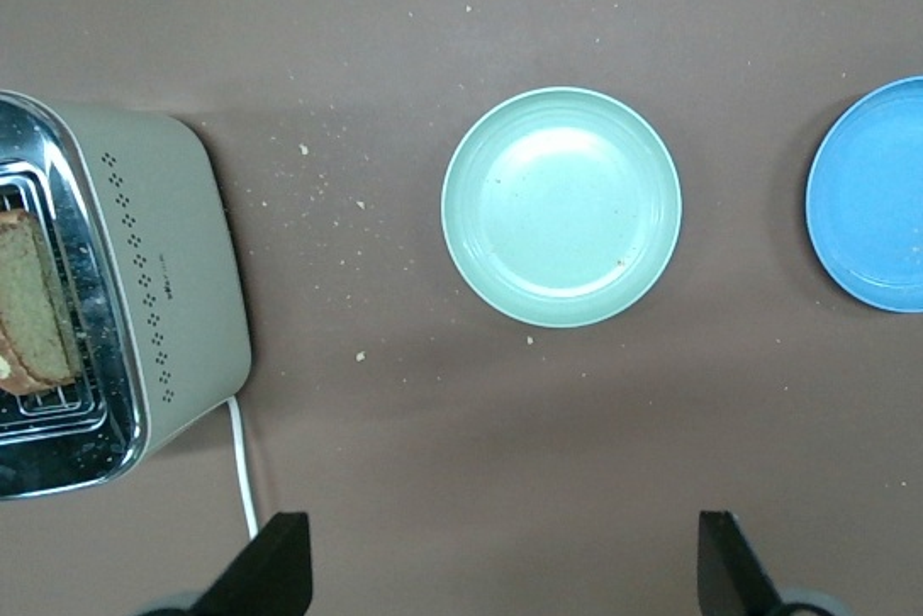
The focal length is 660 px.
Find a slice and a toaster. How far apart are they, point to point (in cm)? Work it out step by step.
Slice: at (36, 364), depth ≈ 37.1 cm
Toaster: at (119, 189), depth ≈ 41.2 cm
Difference in the image plane ≈ 10.7 cm
Depth difference = 41.2 - 37.1 = 4.1 cm
Distance = √(difference in the image plane² + depth difference²) = √(10.7² + 4.1²) = 11.5 cm
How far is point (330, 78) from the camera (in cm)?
54.5
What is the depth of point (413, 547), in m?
0.613
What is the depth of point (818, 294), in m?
0.579
